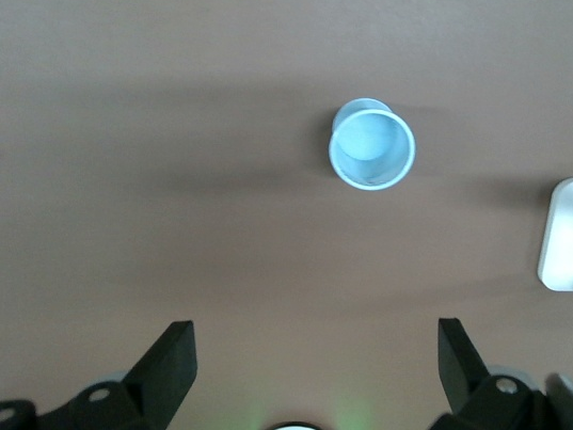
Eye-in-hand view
Q: The gripper must shift which way to line up with the blue cup, left or right?
A) right
B) left
A: A
Q: Advance the TCP 20 centimetres along its approach direction: would it remain short of the blue cup?
A) No
B) Yes
A: B
